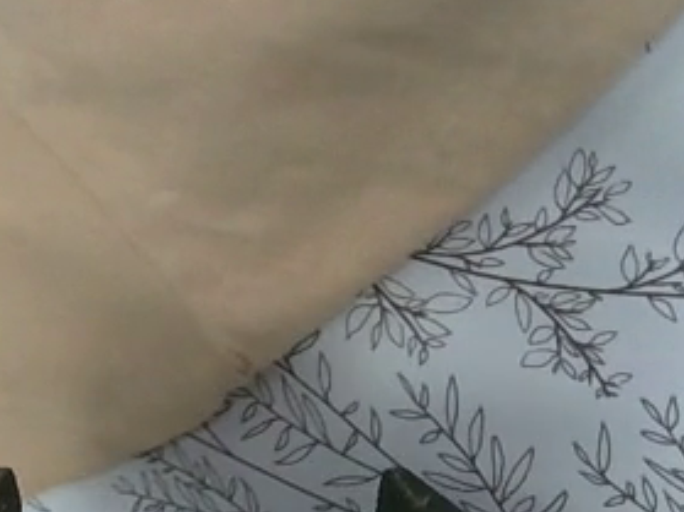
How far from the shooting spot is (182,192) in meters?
0.16

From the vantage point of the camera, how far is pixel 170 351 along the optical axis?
0.16m

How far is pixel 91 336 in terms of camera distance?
169 millimetres

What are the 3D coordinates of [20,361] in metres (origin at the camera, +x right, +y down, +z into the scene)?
(-0.060, 0.019, 0.174)

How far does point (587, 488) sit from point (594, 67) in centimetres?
6.2

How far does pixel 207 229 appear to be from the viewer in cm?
16.1

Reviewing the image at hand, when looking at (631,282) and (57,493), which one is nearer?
(631,282)

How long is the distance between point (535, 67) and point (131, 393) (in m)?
0.09

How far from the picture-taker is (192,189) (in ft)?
0.53

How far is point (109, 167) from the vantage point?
0.16 m

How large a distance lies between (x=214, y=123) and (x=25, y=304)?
0.05 meters

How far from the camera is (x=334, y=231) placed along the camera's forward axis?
6.09 inches

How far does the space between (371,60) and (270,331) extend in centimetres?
4.6

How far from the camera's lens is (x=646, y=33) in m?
0.14

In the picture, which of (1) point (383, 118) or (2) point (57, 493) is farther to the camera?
(2) point (57, 493)

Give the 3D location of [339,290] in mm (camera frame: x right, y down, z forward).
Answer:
(-1, 6, 156)

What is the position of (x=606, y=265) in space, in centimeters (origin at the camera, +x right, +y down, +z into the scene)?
(3.7, 0.2, 14.5)

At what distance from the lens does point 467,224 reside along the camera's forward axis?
149 millimetres

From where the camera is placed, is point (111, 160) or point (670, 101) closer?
point (670, 101)

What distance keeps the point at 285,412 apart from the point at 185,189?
41mm

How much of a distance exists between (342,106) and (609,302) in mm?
49
